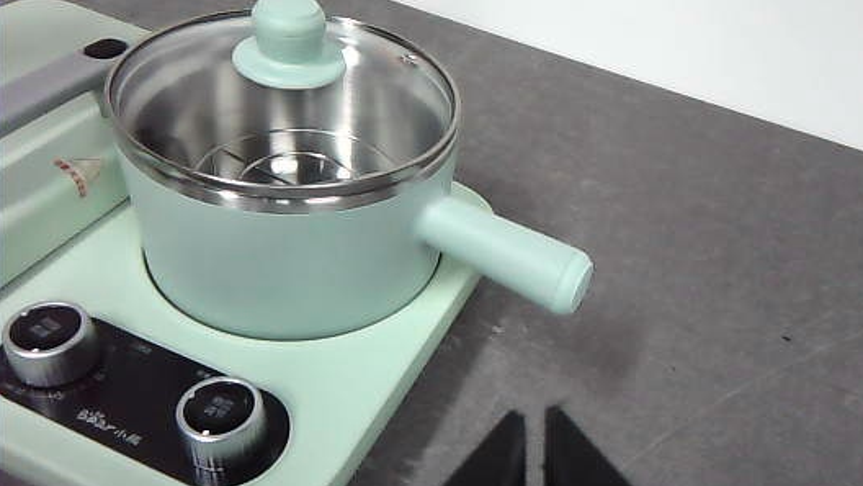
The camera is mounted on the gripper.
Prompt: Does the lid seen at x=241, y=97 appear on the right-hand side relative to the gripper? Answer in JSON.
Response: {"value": false}

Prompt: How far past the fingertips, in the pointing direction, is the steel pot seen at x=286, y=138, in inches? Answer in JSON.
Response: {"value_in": 11.7}

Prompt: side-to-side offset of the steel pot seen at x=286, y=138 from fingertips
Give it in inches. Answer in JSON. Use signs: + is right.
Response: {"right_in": -5.3}

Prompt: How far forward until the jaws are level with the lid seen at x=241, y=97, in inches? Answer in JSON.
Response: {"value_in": 11.5}

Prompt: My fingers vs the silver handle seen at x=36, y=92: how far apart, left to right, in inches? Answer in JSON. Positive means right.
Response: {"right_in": -9.1}

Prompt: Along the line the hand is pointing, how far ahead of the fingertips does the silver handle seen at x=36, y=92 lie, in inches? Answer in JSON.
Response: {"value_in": 9.8}

